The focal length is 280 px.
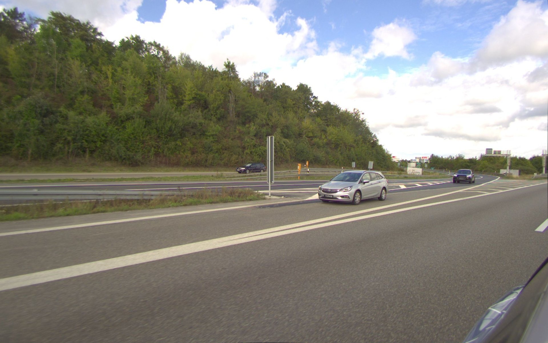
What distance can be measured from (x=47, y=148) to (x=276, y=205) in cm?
2972

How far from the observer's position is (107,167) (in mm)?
32512

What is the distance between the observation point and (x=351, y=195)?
1205 cm

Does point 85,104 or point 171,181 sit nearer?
point 171,181

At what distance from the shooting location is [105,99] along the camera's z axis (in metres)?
40.8

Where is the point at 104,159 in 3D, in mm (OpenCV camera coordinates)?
(-19449, -1014, 33333)

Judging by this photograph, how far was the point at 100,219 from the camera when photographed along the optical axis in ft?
26.6

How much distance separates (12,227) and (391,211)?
11.1 metres

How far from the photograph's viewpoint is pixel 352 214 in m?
9.16

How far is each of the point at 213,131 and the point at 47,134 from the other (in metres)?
22.8

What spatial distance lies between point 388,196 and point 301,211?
8382 mm

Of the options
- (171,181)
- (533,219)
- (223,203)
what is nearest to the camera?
(533,219)

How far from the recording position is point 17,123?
28.5 meters

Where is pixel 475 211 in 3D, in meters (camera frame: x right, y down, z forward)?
(7.31, 1.48, 10.12)

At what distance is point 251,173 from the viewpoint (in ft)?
111

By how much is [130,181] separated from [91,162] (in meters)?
13.3

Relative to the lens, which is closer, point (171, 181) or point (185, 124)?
point (171, 181)

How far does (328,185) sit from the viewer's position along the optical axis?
12837 mm

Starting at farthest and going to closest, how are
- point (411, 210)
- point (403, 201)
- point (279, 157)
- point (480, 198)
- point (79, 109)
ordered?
point (279, 157) → point (79, 109) → point (480, 198) → point (403, 201) → point (411, 210)

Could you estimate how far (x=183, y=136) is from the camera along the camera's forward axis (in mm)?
43765

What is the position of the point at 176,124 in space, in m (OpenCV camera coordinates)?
(-13.54, -6.08, 40.95)

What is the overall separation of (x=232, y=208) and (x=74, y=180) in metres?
16.8

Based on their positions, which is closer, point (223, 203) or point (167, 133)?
point (223, 203)
